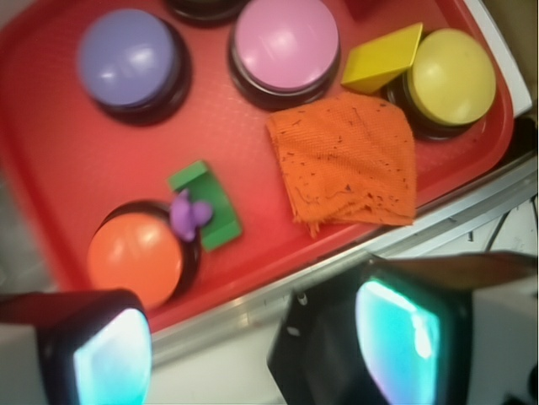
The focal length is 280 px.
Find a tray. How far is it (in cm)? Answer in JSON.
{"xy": [76, 164], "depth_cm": 22.3}
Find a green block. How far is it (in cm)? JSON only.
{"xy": [195, 177], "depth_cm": 19.8}
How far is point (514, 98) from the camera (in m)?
0.21
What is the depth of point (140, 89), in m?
0.19
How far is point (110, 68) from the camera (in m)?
0.19
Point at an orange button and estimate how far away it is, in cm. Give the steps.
Position in the image: (136, 256)
Edges: (93, 239), (180, 275)
Span in pixels = √((180 − 93)² + (275 − 239)²) = 94 px
Real span ≈ 6.9 cm
Distance from the camera = focal length × real span ÷ span in pixels = 280 × 6.9 ÷ 94 = 20.6 cm
